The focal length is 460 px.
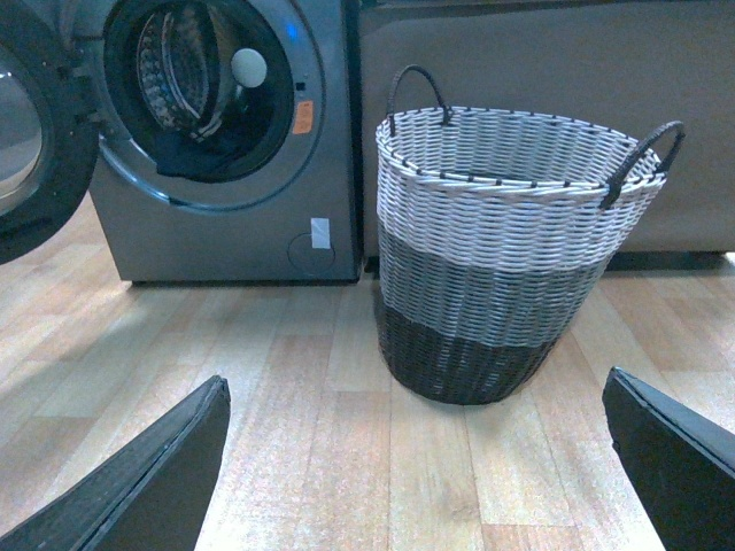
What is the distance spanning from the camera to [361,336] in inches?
38.04

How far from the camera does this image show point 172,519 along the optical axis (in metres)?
0.08

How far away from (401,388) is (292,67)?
0.63m

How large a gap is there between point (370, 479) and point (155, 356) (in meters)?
0.53

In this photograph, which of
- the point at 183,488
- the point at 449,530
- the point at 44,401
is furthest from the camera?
the point at 44,401

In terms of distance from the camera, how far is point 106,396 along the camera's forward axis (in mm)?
855

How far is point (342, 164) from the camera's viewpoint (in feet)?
3.11

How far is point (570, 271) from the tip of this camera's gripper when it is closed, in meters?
0.61

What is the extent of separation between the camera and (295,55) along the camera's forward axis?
2.717 ft

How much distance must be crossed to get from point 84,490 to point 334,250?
38.59 inches

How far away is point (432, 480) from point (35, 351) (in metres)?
0.88

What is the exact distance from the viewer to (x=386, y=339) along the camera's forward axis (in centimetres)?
86.9

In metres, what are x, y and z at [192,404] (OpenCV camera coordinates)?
(-0.034, 0.024, 0.088)

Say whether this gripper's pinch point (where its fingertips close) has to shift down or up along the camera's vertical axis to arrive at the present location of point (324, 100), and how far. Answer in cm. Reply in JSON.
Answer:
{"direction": "up", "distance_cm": 36.6}

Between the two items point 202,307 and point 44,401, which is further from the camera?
point 202,307

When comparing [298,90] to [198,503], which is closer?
[198,503]

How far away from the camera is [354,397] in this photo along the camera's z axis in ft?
2.75

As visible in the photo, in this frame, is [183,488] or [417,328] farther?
[417,328]

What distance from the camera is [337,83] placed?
2.829 ft

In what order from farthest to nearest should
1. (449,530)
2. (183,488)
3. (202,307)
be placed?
1. (202,307)
2. (449,530)
3. (183,488)

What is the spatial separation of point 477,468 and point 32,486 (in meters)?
0.68

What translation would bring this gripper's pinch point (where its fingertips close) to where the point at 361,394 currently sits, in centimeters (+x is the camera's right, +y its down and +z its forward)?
(-2.0, 18.7, 74.5)

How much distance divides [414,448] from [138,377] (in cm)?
55.9

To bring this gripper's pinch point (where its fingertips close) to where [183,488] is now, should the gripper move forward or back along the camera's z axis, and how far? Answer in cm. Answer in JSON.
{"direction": "back", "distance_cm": 2.0}

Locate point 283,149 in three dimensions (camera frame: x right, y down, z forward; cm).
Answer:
(-17.1, -26.6, 92.3)

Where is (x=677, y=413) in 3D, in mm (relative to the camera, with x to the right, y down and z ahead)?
(56, 24, 83)

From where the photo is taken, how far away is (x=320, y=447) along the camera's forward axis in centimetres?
74.3
